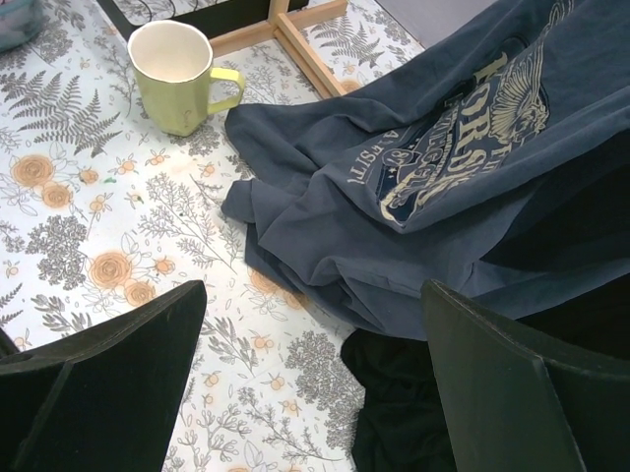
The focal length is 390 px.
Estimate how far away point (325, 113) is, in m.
0.503
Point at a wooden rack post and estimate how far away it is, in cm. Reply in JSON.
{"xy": [283, 25], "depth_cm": 54.6}
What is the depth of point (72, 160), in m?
0.445
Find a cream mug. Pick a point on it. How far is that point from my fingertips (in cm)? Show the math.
Where the fingertips would meet: at (311, 290), depth ≈ 14.9 cm
Cream mug: at (169, 51), depth ≈ 41.5 cm
Forward = object depth − fingertip depth = 41.5 − 14.9 = 26.6 cm
Right of the fingertips ≈ -15.6 cm
Down from the fingertips ≈ -22.4 cm
Distance = √(forward² + right² + down²) = √(26.6² + (-15.6)² + (-22.4)²) = 38.1 cm
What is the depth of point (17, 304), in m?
0.383
